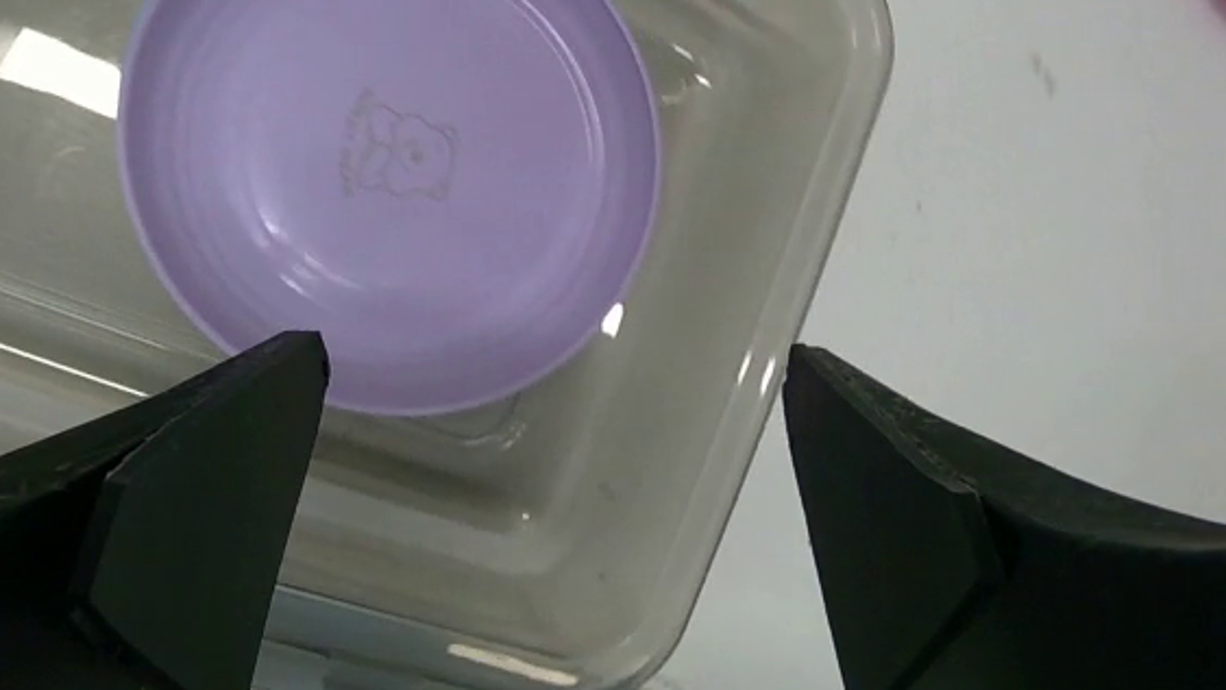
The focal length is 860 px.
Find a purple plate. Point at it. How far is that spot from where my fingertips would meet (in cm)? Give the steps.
Where the fingertips would meet: at (548, 356), depth ≈ 14.9 cm
Purple plate: at (393, 144), depth ≈ 31.4 cm
Ahead = object depth - fingertip depth = 31.4 - 14.9 = 16.5 cm
Right of the fingertips ≈ -6.4 cm
Down from the fingertips ≈ -5.9 cm
Straight-line distance = sqrt(ahead^2 + right^2 + down^2) = sqrt(16.5^2 + (-6.4)^2 + (-5.9)^2) = 18.7 cm
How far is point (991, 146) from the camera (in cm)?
47.2
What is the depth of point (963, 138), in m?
0.47
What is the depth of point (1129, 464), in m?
0.51
